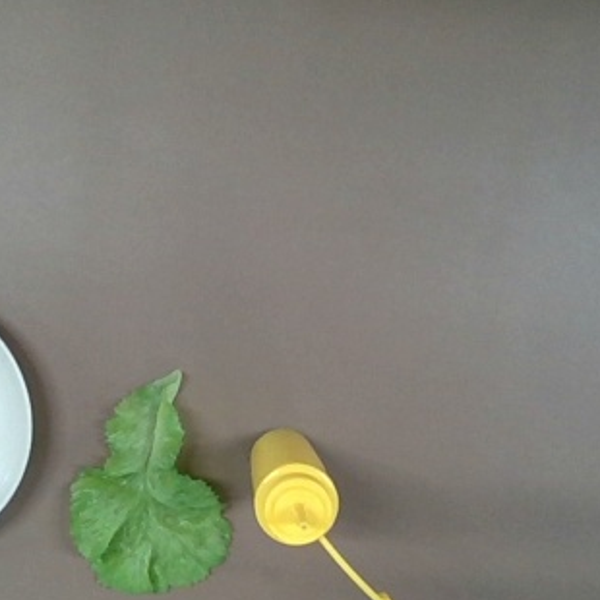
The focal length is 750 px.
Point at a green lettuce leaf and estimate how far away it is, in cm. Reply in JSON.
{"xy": [151, 529], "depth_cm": 56.4}
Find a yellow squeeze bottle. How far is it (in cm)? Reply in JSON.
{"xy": [293, 490], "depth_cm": 41.6}
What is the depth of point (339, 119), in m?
0.530
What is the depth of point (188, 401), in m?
0.561
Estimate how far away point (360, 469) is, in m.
0.563
